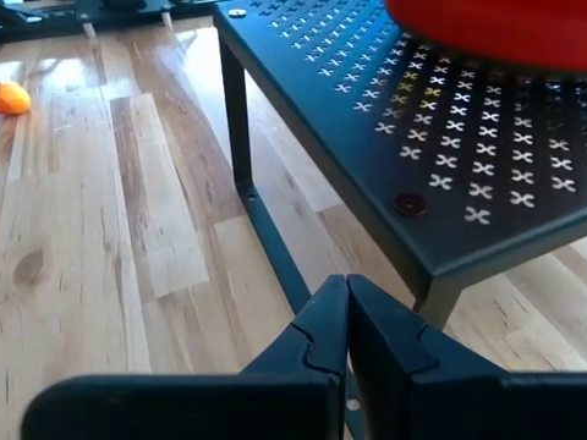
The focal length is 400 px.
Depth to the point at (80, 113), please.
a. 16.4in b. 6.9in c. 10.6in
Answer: a.
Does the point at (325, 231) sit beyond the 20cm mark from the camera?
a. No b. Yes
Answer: b.
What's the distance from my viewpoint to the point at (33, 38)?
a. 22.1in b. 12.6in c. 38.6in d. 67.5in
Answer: a.
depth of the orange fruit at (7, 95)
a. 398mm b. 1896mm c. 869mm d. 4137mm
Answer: a.
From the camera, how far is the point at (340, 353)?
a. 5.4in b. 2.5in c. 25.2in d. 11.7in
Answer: b.
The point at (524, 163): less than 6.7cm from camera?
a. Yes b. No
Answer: b.
